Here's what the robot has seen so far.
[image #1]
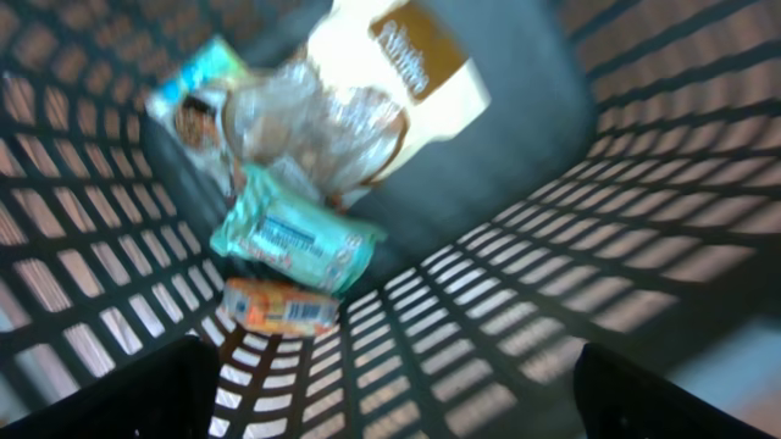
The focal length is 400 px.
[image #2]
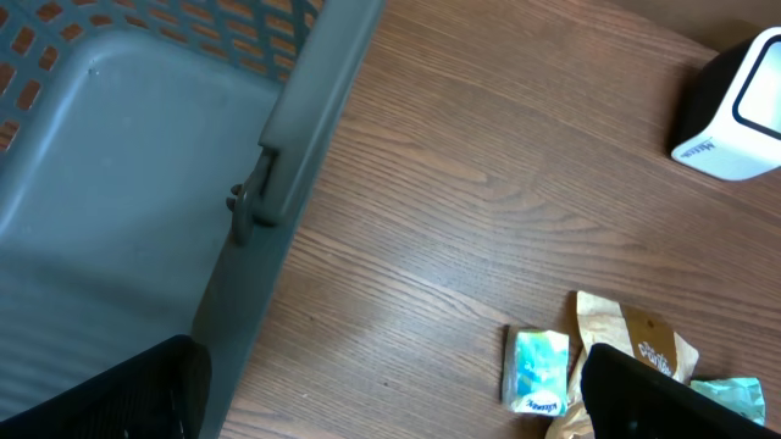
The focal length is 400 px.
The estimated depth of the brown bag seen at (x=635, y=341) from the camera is 35.9 cm.
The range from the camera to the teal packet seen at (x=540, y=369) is 35.1 cm.
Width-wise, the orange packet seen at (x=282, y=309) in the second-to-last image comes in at 3.9 cm.
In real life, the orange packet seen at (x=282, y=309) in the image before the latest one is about 8.8 cm long.
